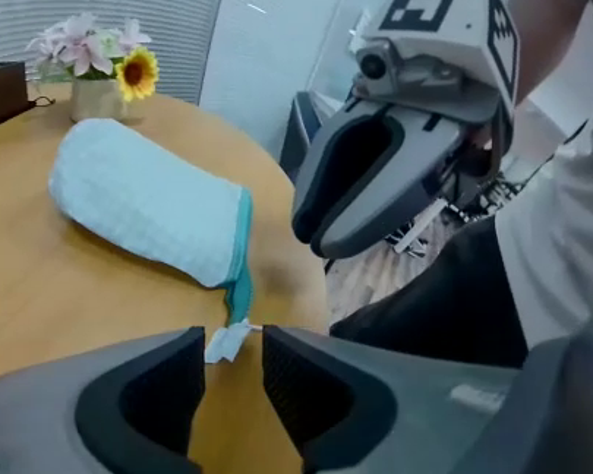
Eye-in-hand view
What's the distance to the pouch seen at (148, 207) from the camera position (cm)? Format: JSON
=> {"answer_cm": 14.0}
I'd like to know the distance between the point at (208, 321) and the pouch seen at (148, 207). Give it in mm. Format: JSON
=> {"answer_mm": 97}
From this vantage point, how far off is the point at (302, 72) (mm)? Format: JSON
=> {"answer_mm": 1497}
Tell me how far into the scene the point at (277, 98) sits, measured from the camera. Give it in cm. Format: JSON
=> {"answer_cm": 147.9}
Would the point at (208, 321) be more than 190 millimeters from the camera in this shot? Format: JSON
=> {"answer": false}
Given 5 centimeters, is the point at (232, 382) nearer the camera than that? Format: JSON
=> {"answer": false}
